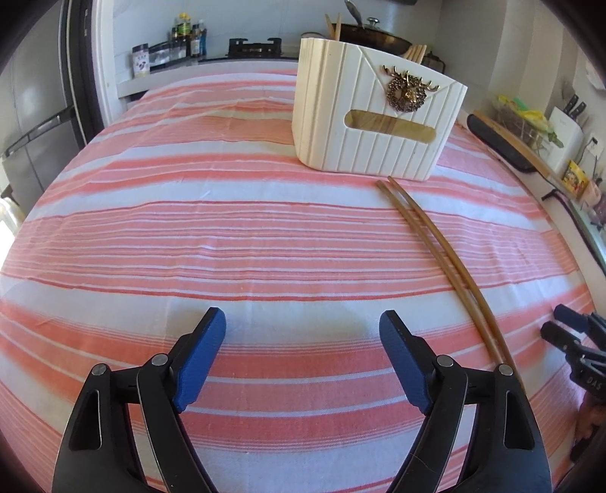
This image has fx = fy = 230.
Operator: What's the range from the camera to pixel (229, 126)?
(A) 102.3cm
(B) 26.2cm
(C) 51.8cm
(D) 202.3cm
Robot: B
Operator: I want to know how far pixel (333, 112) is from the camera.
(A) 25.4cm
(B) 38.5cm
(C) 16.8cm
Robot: C
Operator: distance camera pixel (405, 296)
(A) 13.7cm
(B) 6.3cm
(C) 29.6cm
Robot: A
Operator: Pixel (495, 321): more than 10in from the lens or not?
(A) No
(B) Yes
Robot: A
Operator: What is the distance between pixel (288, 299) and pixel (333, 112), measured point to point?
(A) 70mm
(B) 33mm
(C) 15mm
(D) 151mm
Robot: D
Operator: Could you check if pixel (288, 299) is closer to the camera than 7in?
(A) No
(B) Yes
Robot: B
